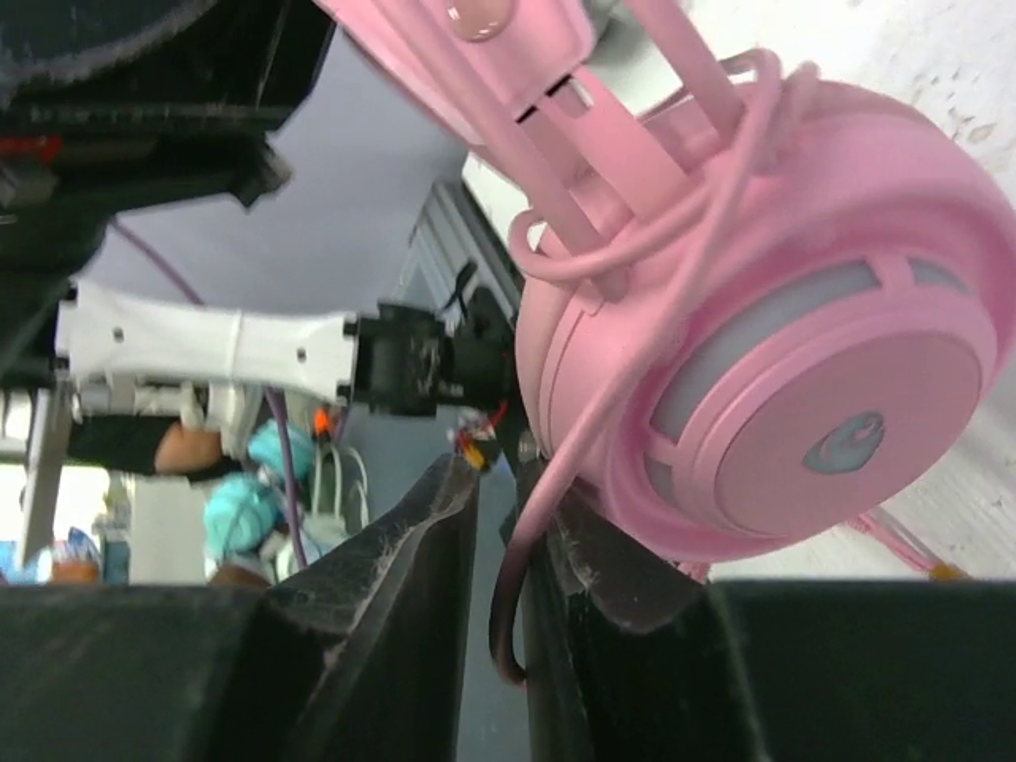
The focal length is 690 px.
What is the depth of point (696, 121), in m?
0.112
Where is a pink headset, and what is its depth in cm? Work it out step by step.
Location: (778, 265)
Endpoints: (520, 316), (1000, 191)
Size in pixels = √((1000 - 520)² + (316 - 191)²) = 496 px
Actual size ≈ 8.9 cm
Distance = focal length · actual size / size in pixels = 690 · 8.9 / 496 = 12.4 cm
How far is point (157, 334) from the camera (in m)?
0.475
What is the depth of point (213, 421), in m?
1.516
